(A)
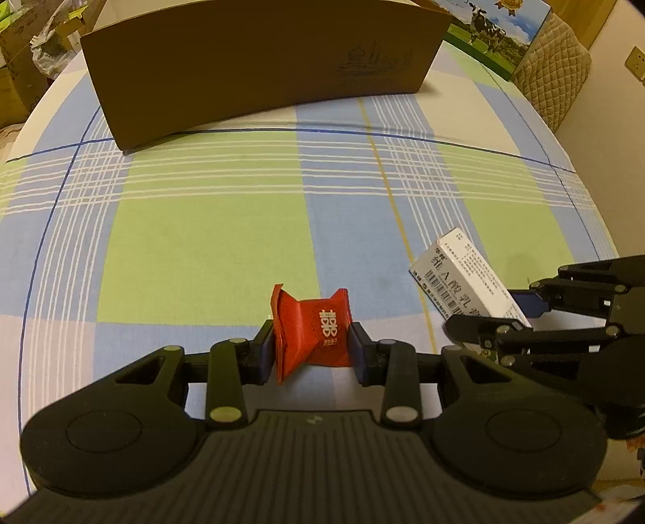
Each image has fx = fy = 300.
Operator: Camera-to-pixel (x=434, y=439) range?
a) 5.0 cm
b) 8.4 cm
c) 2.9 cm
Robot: a)
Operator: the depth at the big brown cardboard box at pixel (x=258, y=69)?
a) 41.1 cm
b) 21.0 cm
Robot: b)
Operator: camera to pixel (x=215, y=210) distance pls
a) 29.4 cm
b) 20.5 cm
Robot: b)
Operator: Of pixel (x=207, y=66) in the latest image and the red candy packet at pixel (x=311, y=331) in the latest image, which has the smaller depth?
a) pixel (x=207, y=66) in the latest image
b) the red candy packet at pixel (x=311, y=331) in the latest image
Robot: b)
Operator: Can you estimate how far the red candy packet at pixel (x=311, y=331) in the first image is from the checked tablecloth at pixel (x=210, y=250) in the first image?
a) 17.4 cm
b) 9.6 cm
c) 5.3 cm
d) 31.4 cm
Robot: b)
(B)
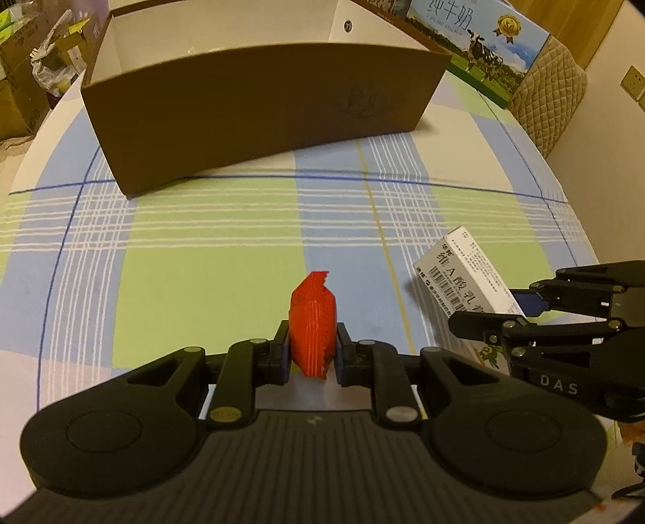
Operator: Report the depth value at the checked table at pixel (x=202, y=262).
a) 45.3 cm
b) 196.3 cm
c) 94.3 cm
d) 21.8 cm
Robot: d)
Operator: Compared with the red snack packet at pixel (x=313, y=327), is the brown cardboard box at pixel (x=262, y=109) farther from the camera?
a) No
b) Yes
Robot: b)
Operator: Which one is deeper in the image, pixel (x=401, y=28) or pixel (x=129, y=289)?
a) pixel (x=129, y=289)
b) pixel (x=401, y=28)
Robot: b)
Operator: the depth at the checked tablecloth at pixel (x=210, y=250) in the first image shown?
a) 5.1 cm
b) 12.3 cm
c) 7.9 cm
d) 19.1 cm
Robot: d)
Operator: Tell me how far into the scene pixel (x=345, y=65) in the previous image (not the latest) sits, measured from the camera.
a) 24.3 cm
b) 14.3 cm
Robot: a)
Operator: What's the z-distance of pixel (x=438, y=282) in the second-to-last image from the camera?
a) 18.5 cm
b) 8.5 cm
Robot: a)
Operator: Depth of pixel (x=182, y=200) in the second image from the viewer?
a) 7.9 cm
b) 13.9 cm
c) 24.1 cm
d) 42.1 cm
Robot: c)
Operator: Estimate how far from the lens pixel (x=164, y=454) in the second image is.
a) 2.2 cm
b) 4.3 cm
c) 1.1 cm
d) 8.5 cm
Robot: b)
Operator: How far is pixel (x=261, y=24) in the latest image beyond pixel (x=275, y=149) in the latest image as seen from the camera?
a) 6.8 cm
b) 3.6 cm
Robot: a)
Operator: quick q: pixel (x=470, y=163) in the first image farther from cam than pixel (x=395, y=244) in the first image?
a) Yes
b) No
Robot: a)
